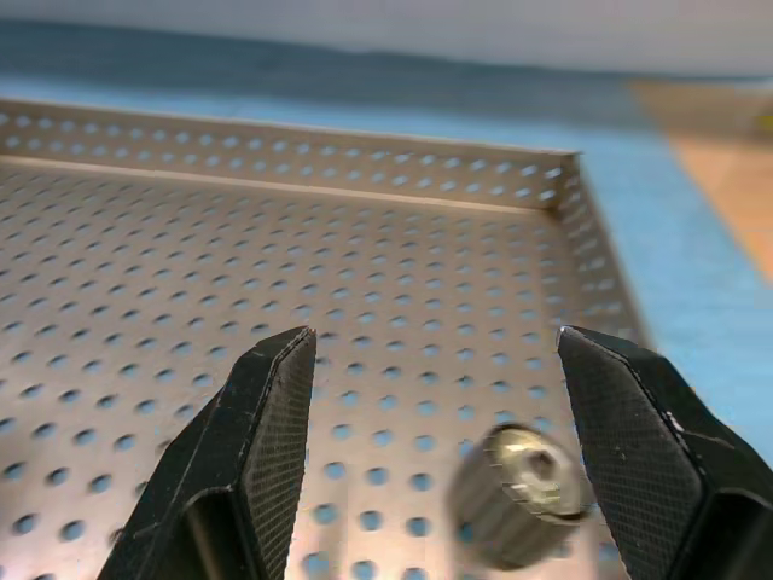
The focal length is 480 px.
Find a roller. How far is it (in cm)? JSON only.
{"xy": [522, 493], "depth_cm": 13.4}
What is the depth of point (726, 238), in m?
0.27
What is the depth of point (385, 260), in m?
0.25
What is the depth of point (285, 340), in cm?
9.1
